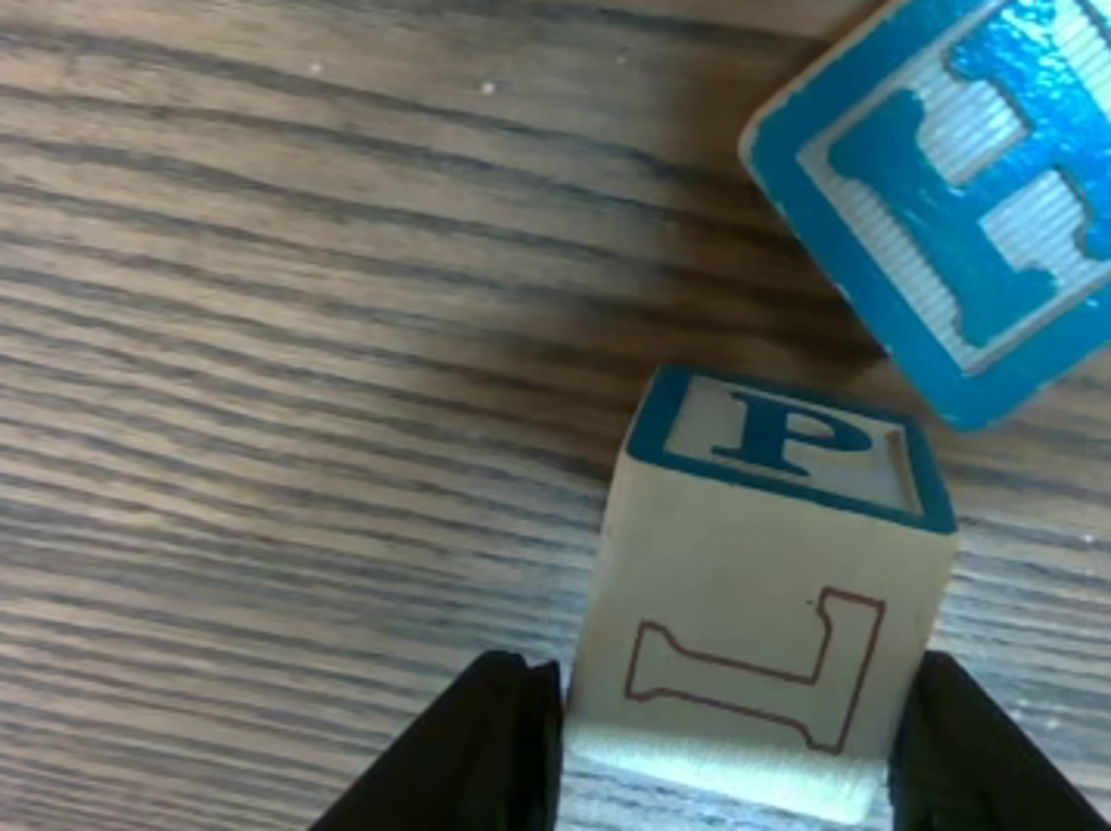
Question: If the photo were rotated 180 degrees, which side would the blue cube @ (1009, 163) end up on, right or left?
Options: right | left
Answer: left

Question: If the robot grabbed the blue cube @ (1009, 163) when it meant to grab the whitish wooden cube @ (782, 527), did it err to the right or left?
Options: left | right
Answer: right

